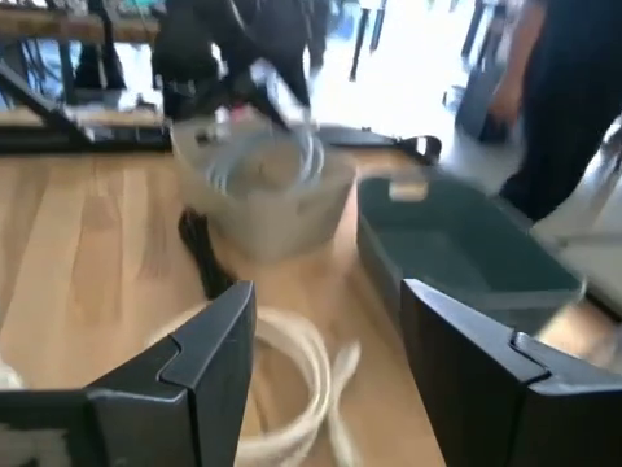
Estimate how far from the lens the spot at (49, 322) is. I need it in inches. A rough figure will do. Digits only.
13
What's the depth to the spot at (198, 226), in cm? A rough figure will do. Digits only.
43
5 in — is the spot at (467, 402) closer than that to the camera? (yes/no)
yes
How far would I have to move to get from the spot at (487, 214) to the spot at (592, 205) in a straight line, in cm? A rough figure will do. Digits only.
284
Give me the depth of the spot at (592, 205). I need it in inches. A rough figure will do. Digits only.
109
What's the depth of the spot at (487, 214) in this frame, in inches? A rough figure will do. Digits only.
18
